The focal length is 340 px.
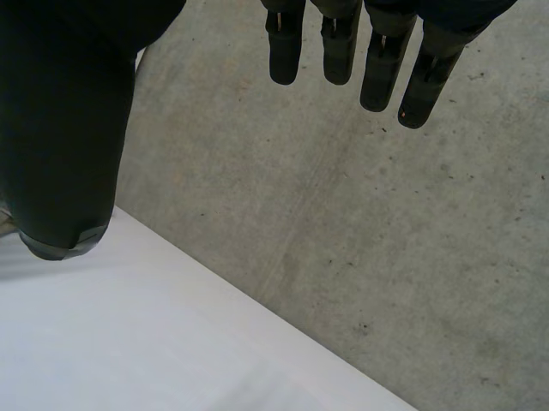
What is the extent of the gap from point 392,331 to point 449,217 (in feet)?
0.757

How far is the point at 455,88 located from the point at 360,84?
0.551 feet

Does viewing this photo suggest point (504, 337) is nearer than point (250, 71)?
Yes

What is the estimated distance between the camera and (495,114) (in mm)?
572

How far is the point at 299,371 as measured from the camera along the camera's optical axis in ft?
1.732

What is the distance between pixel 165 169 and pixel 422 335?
0.662 metres

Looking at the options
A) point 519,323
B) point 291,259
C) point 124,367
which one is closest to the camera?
point 124,367

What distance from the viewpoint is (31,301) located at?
1.310 feet

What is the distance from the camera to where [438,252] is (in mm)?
591

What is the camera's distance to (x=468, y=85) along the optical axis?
59.1cm

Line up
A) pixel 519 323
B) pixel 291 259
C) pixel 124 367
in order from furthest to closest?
pixel 291 259 > pixel 519 323 > pixel 124 367

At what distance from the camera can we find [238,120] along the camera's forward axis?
2.509 ft

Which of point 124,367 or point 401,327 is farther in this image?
point 401,327

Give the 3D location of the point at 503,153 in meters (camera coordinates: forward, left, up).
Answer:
(0.564, -0.390, 0.083)

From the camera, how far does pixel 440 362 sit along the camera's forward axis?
1.897 ft

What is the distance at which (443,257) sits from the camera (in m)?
0.588

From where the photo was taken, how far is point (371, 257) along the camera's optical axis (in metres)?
0.635

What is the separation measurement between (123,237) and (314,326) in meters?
0.433

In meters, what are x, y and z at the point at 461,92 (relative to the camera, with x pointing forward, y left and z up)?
(0.595, -0.336, 0.197)

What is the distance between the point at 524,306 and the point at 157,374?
56.0 centimetres

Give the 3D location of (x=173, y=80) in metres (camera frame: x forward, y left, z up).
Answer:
(0.845, 0.245, 0.306)

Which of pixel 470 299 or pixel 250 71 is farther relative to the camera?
pixel 250 71

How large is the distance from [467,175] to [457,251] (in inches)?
5.19
